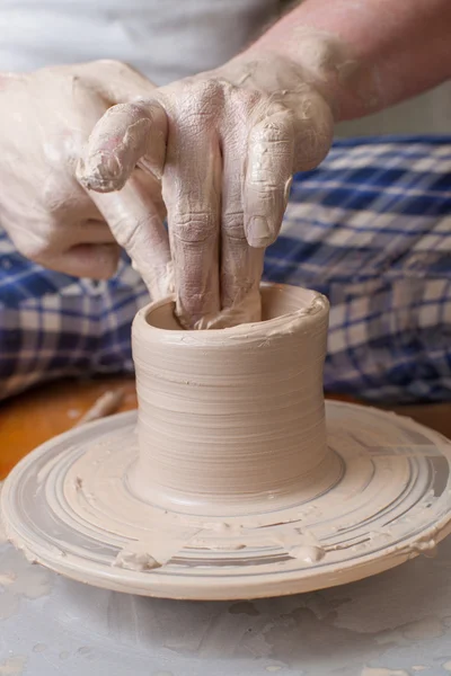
> Farther one, pixel (338, 19) or the clay cylinder @ (229, 405)? Answer in JSON.
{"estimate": "pixel (338, 19)"}
> Farther one, pixel (253, 198) or pixel (51, 108)? Answer in JSON.
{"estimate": "pixel (51, 108)"}
> Any idea how far pixel (51, 108) is from the clay cylinder @ (229, 405) in cm? Answer in JSON.
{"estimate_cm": 21.9}
